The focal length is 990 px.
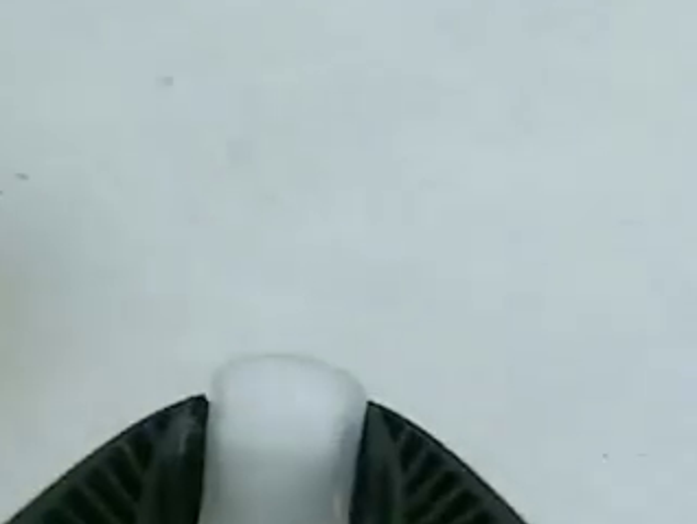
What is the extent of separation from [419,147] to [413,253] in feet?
0.076

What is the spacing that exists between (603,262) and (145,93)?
10.7cm

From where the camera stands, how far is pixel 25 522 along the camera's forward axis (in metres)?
0.103

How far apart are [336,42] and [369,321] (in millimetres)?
61

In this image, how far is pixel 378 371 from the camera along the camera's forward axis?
226 millimetres

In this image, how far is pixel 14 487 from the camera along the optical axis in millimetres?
227

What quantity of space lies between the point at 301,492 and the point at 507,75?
0.114 meters

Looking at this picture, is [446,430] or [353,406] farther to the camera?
[446,430]

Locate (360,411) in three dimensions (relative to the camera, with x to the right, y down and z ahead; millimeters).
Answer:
(2, 21, 136)

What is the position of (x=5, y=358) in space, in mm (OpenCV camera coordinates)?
(-78, 22, 220)

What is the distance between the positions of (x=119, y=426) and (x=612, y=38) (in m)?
0.138

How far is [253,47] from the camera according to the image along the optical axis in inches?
8.21

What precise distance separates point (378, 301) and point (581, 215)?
4.9 centimetres

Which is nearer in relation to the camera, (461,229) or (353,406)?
(353,406)

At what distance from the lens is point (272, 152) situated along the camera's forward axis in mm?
214

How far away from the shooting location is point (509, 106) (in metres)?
0.214

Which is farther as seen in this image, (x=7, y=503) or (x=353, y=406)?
(x=7, y=503)

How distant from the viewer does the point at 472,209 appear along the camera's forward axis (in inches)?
8.61

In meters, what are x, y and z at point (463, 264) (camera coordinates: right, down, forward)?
(0.026, 0.001, 0.221)

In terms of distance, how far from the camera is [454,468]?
11.9 cm

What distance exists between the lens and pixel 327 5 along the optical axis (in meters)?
0.208
